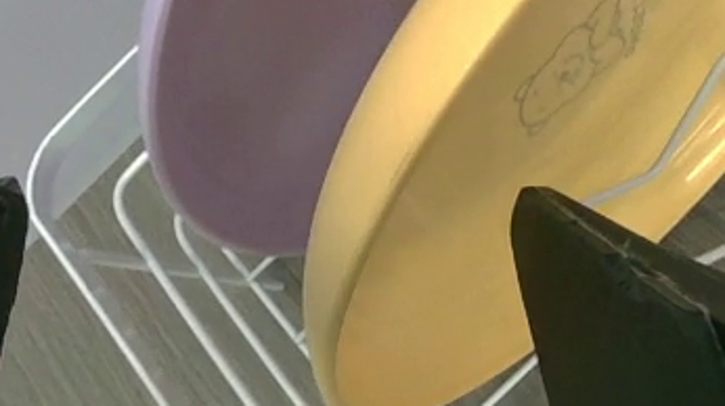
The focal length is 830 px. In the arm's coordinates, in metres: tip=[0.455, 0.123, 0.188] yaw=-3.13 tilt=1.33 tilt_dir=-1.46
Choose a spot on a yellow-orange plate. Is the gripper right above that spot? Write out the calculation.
Yellow-orange plate: pixel (608, 19)
Where the gripper would land: (444, 343)
Offset right in the picture ≈ 0.066 m
Offset up in the picture ≈ 0.053 m
Picture right, in the arm's axes = (cos(yaw), sin(yaw)) = (cos(-3.13), sin(-3.13)) = (-1.000, -0.012)
Picture up, in the arm's axes = (-sin(yaw), cos(yaw)) = (0.012, -1.000)
Move = offset right * picture right + offset up * picture up = 0.066 * (-1.000, -0.012) + 0.053 * (0.012, -1.000) = (-0.065, -0.054) m
Target = tip + move = (0.455, 0.123) + (-0.065, -0.054) = (0.390, 0.069) m
Length of the move = sqrt((-0.065)^2 + (-0.054)^2) = 0.085 m
Lined up (within 0.02 m)? 0.085 >= 0.02, so no
